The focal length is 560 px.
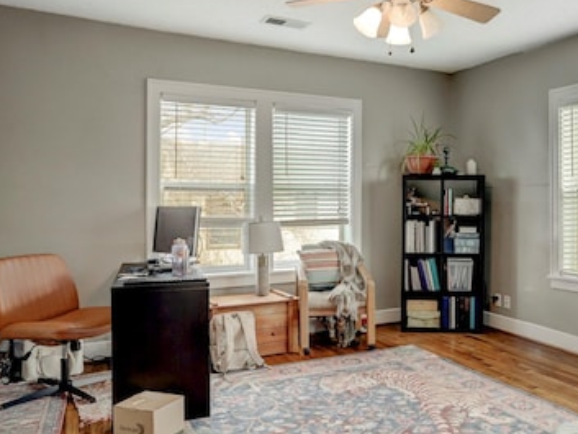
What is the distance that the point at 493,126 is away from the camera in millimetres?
5277

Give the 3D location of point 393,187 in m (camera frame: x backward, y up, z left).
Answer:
(-5.70, 0.31, -1.10)

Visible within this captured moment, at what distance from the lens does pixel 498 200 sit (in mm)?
5226

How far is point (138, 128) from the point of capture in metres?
4.81

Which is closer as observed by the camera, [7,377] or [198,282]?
[198,282]

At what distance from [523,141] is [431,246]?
1.32 metres

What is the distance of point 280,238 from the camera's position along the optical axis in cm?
470

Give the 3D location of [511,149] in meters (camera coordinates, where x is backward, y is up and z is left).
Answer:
(-5.05, 0.64, -2.11)

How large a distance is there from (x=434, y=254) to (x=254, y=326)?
1.96 m

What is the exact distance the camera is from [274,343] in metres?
4.62

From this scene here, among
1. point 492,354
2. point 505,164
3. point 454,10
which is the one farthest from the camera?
point 505,164

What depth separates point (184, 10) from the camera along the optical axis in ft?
14.2

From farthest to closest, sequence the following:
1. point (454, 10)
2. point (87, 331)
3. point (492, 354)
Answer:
point (492, 354) → point (87, 331) → point (454, 10)

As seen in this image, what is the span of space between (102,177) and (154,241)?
2.20ft

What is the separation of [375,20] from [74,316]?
8.70 ft

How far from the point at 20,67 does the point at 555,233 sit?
14.5ft

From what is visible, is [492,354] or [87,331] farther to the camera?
[492,354]

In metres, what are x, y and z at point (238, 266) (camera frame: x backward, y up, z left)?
(-5.13, -0.45, 0.43)

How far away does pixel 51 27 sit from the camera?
4.60 m

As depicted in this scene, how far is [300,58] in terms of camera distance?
532cm

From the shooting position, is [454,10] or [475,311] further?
[475,311]

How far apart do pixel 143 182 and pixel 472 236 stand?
9.89ft

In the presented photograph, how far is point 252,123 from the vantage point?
517 cm
